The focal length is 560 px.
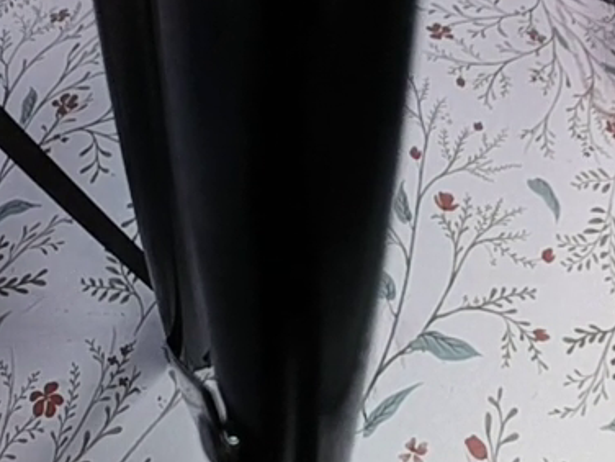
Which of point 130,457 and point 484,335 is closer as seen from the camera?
point 130,457

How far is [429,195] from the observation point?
0.873ft

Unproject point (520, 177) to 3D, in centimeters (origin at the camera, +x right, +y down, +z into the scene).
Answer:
(11.3, -2.9, 28.0)

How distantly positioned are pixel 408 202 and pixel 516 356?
88 mm

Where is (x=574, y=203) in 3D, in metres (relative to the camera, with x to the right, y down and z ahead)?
(0.143, -0.015, 0.275)

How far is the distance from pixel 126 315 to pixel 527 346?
17.0cm

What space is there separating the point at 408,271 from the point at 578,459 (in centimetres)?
11.1

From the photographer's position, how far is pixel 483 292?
23.9 centimetres

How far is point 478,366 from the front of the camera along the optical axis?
0.718ft

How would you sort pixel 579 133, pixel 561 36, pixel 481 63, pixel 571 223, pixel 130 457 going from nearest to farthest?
pixel 130 457, pixel 571 223, pixel 579 133, pixel 481 63, pixel 561 36

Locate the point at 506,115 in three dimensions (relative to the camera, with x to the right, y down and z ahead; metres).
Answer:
(0.116, -0.067, 0.307)

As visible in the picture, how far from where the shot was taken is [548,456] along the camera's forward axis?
199mm

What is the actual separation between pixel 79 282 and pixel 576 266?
0.231 m

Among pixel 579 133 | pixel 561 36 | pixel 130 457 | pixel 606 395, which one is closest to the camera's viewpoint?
pixel 130 457

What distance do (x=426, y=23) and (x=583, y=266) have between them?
0.191 meters

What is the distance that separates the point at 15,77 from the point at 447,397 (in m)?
0.287

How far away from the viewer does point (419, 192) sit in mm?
267

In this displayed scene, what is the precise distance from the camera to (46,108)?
0.277 metres

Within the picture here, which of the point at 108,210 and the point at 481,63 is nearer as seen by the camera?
the point at 108,210

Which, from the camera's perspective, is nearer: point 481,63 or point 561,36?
point 481,63

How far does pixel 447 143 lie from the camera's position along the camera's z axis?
288 millimetres

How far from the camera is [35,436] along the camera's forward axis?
0.603 ft

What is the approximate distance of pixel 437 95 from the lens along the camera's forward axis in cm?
30.8
